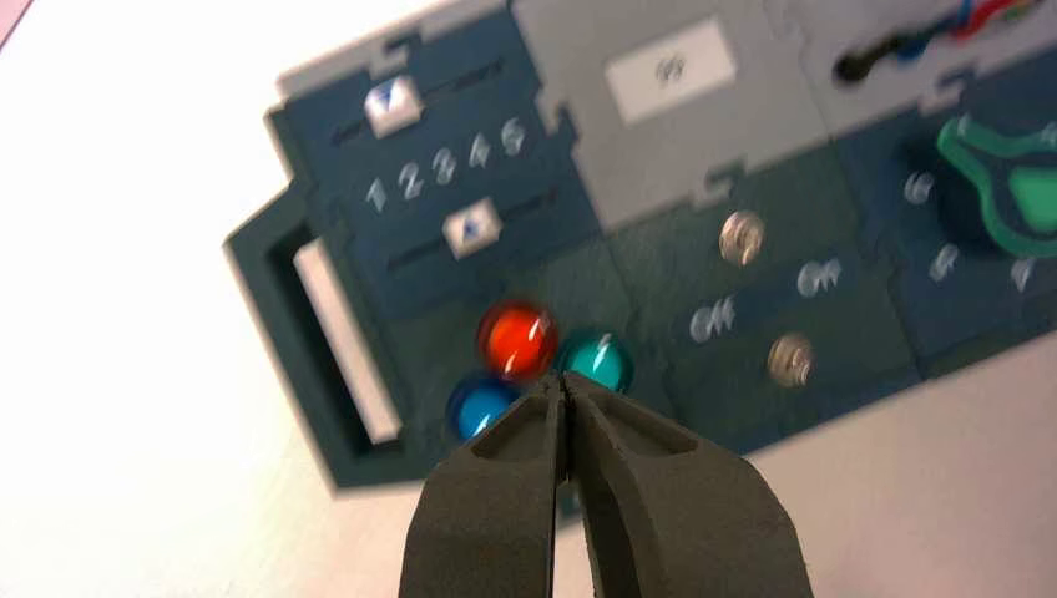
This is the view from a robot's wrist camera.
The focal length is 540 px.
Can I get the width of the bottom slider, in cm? 2.2 centimeters
